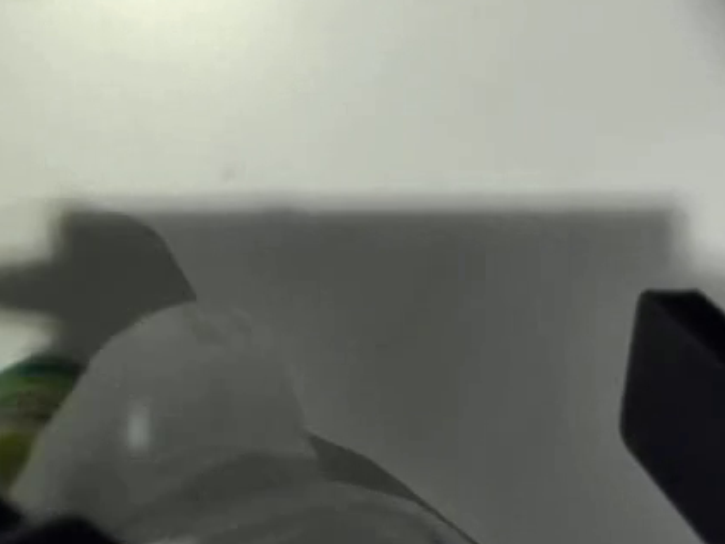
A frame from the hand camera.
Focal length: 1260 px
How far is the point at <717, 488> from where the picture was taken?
156 millimeters
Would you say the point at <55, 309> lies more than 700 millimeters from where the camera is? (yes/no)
no
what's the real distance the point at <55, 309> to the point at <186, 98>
72 millimeters
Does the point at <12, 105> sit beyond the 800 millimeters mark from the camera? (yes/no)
no
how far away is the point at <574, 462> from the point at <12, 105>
189 millimeters
